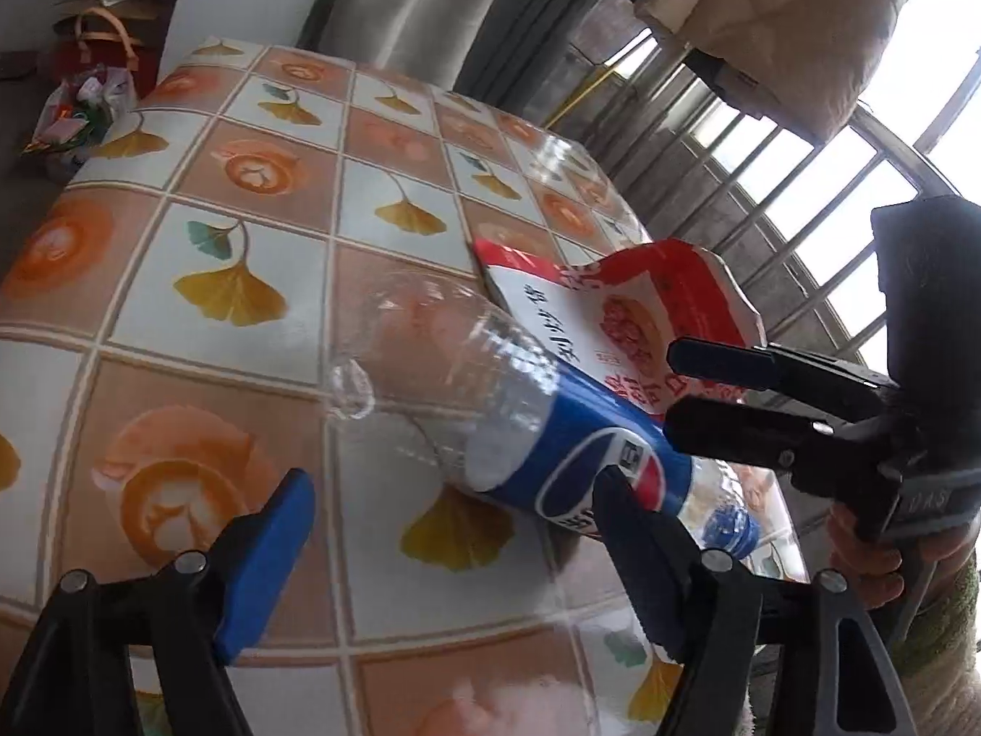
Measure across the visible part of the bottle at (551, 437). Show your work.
True span ≈ 5.4 cm
Edges: (511, 506), (588, 376)
Span in pixels = √((588 − 511)² + (506 − 376)²) = 151 px
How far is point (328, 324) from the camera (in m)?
0.196
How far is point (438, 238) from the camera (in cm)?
28.5
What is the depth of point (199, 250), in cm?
17.8
